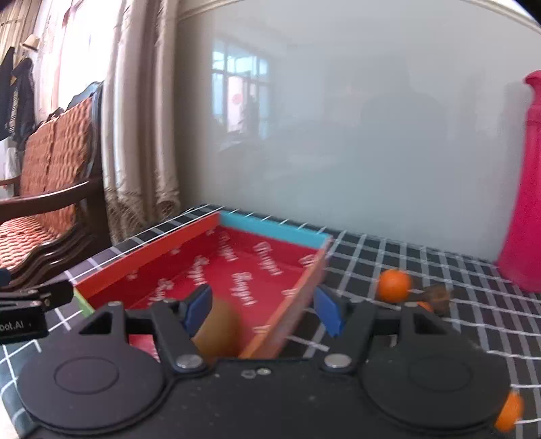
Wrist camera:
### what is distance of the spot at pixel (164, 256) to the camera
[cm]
28.7

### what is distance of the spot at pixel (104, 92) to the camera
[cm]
47.6

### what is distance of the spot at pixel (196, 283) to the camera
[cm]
30.1

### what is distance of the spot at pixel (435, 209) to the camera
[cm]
40.4

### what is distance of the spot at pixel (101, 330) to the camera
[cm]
7.0

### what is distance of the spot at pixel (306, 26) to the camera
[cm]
39.1

